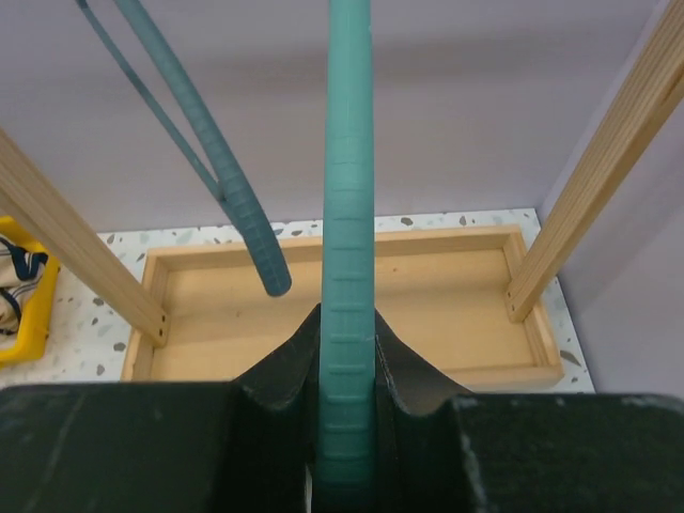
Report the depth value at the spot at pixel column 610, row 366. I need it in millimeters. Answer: around 545 millimeters
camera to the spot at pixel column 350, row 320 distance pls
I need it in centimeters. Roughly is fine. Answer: around 8 centimeters
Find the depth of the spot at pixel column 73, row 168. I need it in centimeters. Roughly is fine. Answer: around 60 centimeters
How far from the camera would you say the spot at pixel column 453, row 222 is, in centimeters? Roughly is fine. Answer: around 71 centimeters
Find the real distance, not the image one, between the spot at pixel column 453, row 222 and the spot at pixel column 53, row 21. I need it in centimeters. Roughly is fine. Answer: around 59 centimeters
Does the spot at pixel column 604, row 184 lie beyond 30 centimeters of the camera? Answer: yes
